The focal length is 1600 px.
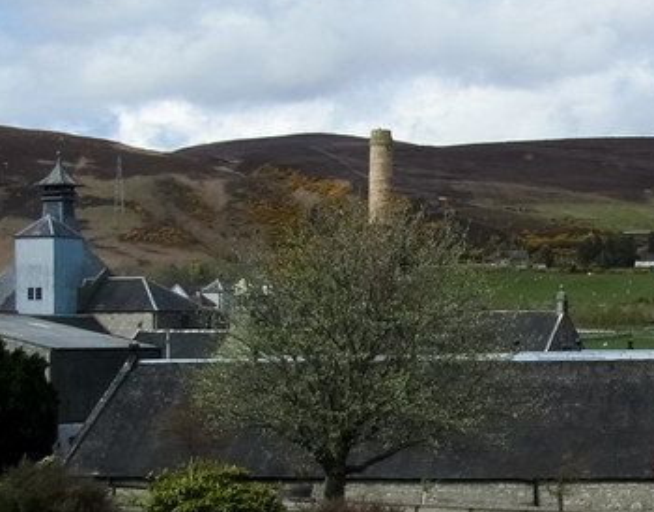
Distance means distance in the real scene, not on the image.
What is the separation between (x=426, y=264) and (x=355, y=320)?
2.99 meters

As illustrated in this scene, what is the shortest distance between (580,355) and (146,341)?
31.4 metres

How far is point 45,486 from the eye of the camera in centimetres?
2689

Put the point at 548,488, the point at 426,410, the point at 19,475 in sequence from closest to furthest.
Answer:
the point at 19,475, the point at 426,410, the point at 548,488

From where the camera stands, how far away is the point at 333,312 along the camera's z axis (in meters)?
34.8

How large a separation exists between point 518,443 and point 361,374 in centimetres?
1493

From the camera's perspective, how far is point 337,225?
125 feet

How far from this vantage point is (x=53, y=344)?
60.5m

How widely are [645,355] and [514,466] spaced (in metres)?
6.92

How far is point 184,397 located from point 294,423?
16.5 m

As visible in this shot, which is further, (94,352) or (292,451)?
(94,352)

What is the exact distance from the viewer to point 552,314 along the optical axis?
68487 millimetres

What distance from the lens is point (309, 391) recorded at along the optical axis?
3418cm

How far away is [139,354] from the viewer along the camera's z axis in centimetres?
6299

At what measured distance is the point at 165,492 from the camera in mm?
27906

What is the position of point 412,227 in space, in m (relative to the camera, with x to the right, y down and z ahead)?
(2.17, -0.74, 40.80)

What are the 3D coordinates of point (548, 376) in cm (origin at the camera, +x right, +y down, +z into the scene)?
(700, 381, 5013)

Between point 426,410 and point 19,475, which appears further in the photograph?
point 426,410

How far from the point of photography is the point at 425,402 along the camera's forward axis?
3386 centimetres

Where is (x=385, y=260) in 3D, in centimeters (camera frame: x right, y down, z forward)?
(136, 11, 3698)

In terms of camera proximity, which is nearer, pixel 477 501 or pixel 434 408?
pixel 434 408

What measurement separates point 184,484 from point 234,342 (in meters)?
8.57

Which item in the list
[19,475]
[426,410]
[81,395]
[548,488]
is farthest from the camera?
[81,395]
